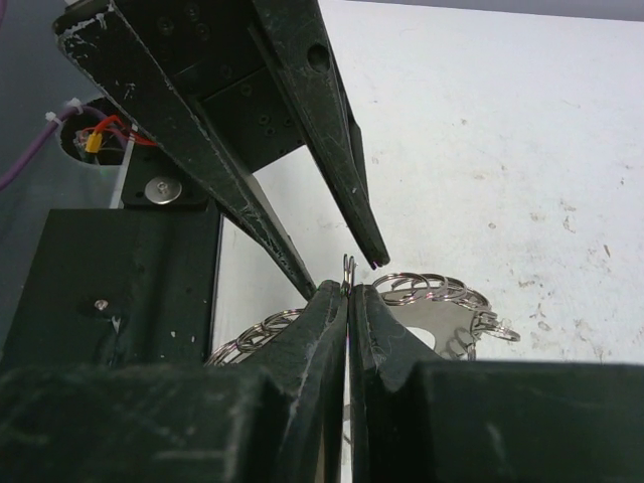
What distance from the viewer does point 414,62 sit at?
0.518 m

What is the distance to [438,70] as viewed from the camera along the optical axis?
1.685 feet

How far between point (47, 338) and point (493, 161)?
413mm

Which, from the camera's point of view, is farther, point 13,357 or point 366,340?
point 13,357

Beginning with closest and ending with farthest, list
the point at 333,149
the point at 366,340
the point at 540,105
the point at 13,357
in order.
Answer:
the point at 366,340
the point at 333,149
the point at 13,357
the point at 540,105

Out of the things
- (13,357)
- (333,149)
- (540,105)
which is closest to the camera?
(333,149)

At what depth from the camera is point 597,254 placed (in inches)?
14.98

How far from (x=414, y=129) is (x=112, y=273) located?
31.3cm

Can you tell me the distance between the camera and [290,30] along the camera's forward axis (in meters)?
0.144

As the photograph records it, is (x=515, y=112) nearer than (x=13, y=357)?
No

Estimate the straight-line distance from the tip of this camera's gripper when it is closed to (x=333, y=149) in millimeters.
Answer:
52

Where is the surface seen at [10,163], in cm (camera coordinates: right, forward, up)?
(-26.8, 39.6, 6.7)

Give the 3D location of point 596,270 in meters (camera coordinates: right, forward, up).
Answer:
(0.245, 0.370, -0.026)

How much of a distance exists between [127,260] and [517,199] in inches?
13.77

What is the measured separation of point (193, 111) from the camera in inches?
6.03

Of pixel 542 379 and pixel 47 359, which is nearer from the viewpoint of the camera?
pixel 542 379

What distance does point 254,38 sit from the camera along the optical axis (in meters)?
0.158

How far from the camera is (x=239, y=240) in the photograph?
0.367 m

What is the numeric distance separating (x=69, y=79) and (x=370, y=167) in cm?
31.7

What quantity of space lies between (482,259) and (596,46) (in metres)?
0.427

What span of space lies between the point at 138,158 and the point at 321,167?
0.290 meters

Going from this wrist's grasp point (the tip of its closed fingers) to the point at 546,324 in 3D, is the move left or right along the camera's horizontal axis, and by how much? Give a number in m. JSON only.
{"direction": "right", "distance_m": 0.173}

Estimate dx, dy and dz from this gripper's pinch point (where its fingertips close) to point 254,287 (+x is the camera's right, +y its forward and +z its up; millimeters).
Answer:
(-61, 197, -18)

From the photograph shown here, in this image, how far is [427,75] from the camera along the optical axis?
1.663 ft

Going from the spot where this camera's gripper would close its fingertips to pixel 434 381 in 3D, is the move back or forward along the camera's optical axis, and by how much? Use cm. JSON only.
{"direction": "back", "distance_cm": 11.6}

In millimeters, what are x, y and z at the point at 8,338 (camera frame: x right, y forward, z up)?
(-213, 312, -66)

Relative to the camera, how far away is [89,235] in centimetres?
35.9
